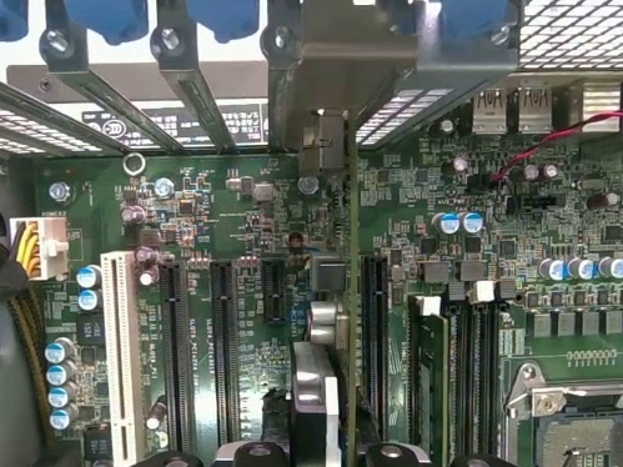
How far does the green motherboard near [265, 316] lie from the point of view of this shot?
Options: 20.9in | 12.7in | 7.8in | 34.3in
7.8in
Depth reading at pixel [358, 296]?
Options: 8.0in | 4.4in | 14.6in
8.0in
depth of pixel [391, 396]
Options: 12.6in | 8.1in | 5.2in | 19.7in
8.1in
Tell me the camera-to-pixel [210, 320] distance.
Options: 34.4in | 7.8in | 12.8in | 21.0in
7.8in
